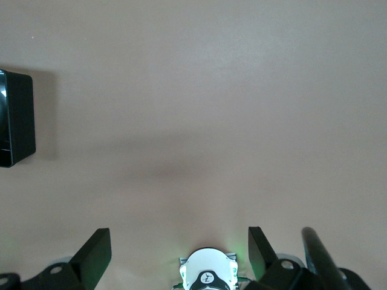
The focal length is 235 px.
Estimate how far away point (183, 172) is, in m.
0.692
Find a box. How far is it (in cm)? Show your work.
Pixel: (17, 117)
Opposite edges: (17, 73), (17, 162)
Apparent span = 162 - 73 = 89 px
Physical span ≈ 22.5 cm
Depth = focal length · physical span / apparent span = 235 · 22.5 / 89 = 59.4 cm
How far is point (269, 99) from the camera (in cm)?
63.5
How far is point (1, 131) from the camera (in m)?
0.601
